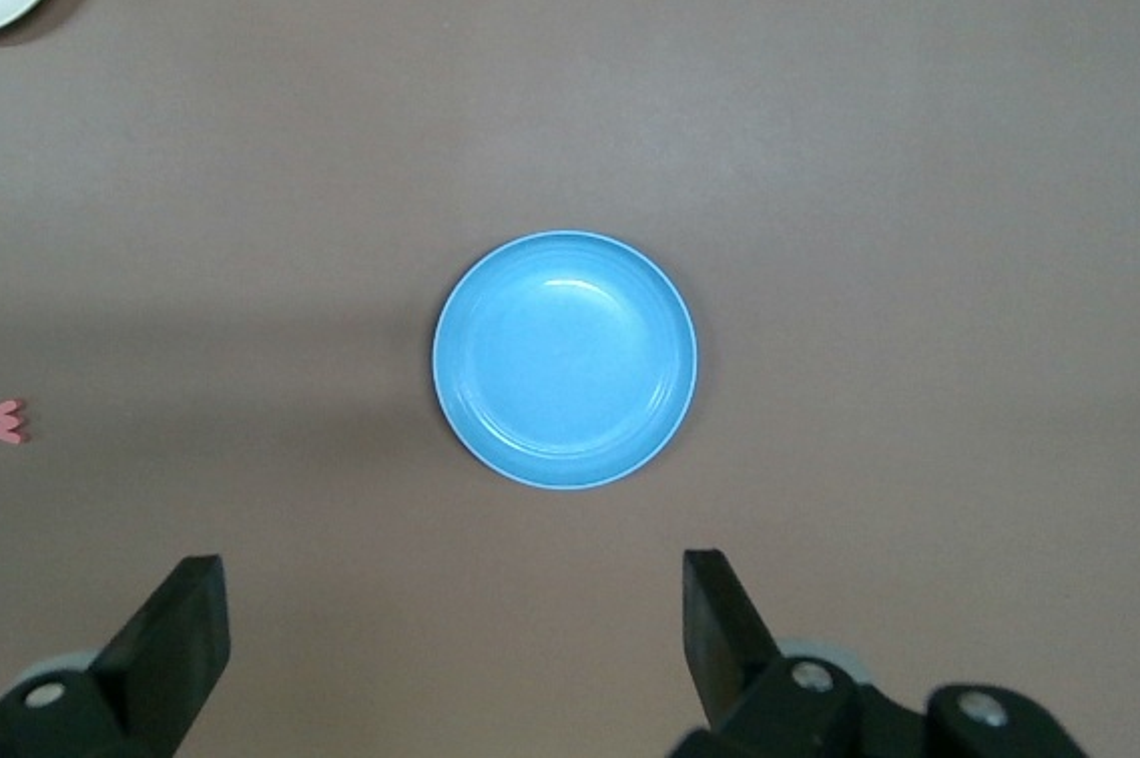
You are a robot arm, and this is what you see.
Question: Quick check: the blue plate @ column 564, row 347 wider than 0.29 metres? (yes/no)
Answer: no

